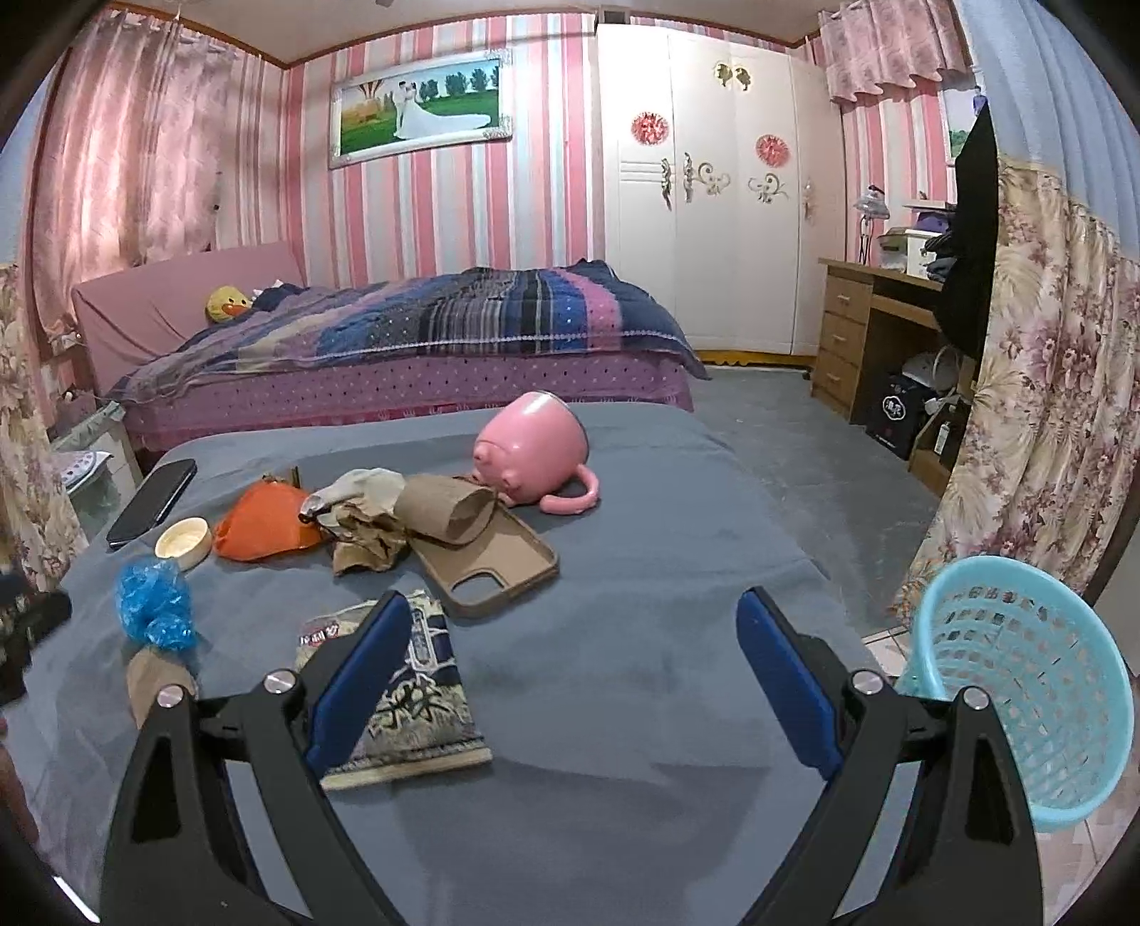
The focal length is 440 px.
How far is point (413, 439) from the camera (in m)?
0.42
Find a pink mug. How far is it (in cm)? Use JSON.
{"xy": [531, 449], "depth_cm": 31.8}
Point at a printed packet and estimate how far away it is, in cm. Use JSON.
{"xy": [421, 720], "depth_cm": 16.2}
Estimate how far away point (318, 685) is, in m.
0.07
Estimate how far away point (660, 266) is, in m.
2.22
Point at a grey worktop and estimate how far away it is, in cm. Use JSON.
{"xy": [642, 606], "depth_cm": 24.3}
